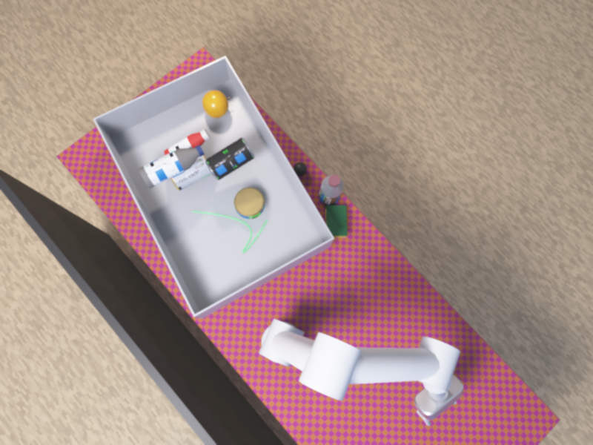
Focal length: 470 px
**Question:** Is it the case that the surface at (324,165) lies farther from the camera than the sponge located at (336,220)? Yes or no?
**Answer:** Yes

**Question:** Is it the case that the ball located at (300,169) lies farther from the camera than the surface at (164,406)? Yes or no?
**Answer:** No

**Question:** Report the depth value at the can located at (249,202). A rough figure will do.
**Answer:** 131 cm or so.

**Question:** From where this photo was taken, how far away is the bottle located at (330,190)? A rough figure will do.
**Answer:** Looks like 124 cm.

**Question:** What's the camera depth reading for the surface at (359,256)? A rough figure will do.
**Answer:** The surface at (359,256) sits about 132 cm away.

**Question:** The sponge located at (336,220) is how far from the bottle located at (330,190)? A rough figure will do.
**Answer:** Just about 11 cm.

**Question:** Measure the can located at (249,202) to the surface at (534,325), straight line. A rough figure will do.
**Answer:** ~144 cm

**Question:** the depth at the surface at (308,188)? A rough figure will do.
**Answer:** About 136 cm from the camera.

